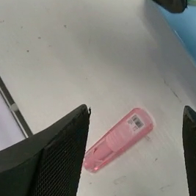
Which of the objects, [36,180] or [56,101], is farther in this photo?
[56,101]

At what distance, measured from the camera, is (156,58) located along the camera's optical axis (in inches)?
11.47

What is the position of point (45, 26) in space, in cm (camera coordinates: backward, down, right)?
(-34.7, -8.5, -6.1)

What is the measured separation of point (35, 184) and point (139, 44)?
238 mm

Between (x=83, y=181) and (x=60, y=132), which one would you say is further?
(x=83, y=181)

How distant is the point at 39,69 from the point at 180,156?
18.7 centimetres

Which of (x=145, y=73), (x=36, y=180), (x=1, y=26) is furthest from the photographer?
(x=1, y=26)

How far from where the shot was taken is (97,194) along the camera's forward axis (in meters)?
0.310

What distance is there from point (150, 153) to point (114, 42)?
0.124 metres

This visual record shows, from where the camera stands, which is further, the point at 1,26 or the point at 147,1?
the point at 1,26

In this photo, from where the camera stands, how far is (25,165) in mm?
80

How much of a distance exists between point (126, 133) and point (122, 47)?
3.57 inches

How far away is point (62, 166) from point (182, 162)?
0.197 metres

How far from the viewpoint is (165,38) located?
0.289m

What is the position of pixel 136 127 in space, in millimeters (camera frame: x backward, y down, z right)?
(-283, 29, 39)

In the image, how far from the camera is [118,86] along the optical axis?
0.306 meters

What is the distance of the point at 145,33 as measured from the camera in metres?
0.297

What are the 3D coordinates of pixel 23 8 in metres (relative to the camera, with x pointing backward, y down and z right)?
(-0.361, -0.109, -0.089)

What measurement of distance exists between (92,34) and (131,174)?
15.5cm

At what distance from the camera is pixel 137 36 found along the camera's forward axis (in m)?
0.301

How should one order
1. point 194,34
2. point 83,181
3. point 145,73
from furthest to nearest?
point 83,181 → point 145,73 → point 194,34

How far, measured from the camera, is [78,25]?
0.330 metres

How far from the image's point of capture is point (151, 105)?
29.1cm
